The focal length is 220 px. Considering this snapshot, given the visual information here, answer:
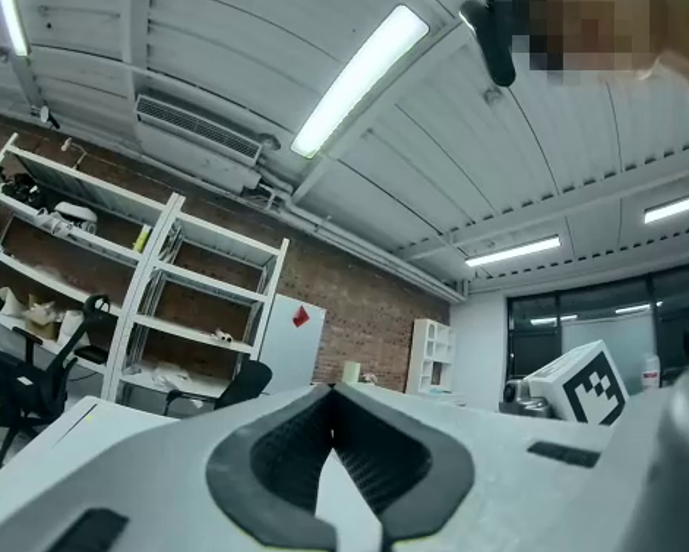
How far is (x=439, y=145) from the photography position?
1.715 m

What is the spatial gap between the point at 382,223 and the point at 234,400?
2.670 metres

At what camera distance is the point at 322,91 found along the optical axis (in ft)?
4.620

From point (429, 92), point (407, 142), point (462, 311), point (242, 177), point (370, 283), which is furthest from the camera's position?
point (462, 311)

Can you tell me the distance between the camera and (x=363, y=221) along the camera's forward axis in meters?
3.060

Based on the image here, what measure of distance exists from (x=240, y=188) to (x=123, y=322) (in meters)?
1.732

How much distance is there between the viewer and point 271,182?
220.5cm

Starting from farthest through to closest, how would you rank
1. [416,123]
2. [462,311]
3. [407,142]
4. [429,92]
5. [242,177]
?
[462,311]
[242,177]
[407,142]
[416,123]
[429,92]

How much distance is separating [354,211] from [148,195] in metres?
2.462

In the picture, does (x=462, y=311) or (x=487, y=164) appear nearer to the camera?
(x=487, y=164)

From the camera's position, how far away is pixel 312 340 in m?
1.943

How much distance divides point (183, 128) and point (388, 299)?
338.8cm

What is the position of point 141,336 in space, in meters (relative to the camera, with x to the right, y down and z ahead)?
(-1.819, 0.550, 1.500)

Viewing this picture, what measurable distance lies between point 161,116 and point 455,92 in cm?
239.3

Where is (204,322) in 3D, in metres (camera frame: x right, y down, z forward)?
(-1.390, 0.472, 1.933)

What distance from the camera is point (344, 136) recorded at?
63.23 inches

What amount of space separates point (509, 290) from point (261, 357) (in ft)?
14.265

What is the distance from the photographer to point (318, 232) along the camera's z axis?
103.43 inches

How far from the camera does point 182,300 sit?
6.050ft

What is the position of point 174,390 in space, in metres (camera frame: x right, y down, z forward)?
(-1.072, 0.740, 1.094)

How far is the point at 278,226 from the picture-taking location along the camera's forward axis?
8.646 feet

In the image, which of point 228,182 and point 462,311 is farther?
point 462,311

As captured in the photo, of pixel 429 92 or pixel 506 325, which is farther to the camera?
pixel 506 325
